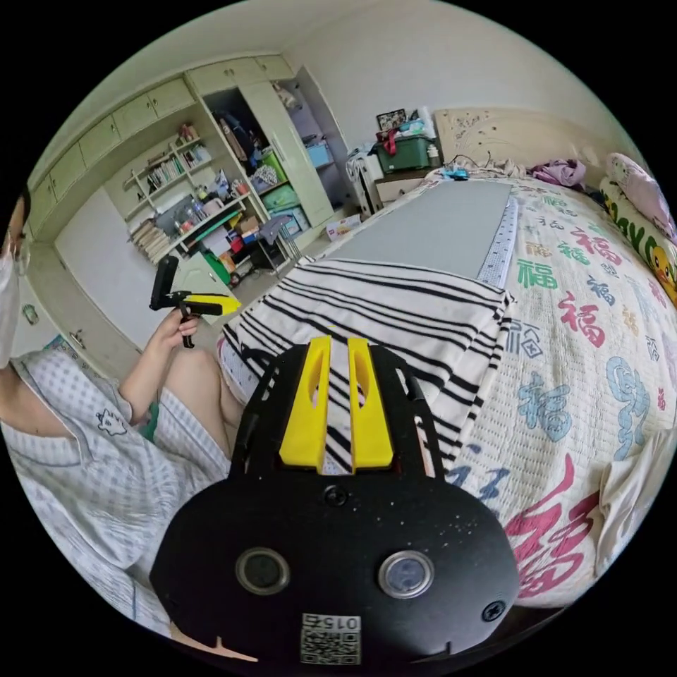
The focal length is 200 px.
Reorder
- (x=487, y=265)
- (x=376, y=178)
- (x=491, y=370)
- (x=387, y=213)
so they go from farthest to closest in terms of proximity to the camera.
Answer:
(x=376, y=178) → (x=387, y=213) → (x=487, y=265) → (x=491, y=370)

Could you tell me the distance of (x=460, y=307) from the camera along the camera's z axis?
36.5 cm

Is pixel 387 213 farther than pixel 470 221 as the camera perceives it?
Yes

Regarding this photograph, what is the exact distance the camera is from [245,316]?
665 millimetres

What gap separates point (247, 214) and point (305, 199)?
91.9 centimetres

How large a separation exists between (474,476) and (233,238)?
3.43m

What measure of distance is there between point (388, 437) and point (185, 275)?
2903 mm

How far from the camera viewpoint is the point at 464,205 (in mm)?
764

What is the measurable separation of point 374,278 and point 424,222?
1.669 feet

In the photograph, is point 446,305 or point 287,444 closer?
point 287,444

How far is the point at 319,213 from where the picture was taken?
2.89 metres

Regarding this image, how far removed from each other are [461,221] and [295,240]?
8.851 ft

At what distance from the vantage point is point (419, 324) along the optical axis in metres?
0.38

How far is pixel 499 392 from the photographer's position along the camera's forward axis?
27.2cm

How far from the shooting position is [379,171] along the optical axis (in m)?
2.00

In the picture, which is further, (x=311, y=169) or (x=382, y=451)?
(x=311, y=169)

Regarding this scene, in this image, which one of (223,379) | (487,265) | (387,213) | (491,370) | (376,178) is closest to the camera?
(491,370)

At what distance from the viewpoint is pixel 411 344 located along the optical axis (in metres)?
0.36

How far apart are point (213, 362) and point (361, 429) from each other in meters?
0.72

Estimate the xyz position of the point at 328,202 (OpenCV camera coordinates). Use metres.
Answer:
(-0.116, -2.387, 2.899)

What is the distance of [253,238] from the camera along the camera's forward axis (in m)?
2.44

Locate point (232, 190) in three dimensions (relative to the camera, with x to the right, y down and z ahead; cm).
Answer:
(-143.0, -212.0, 206.5)

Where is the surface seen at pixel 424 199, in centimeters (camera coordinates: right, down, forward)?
(56.2, -90.9, 99.2)
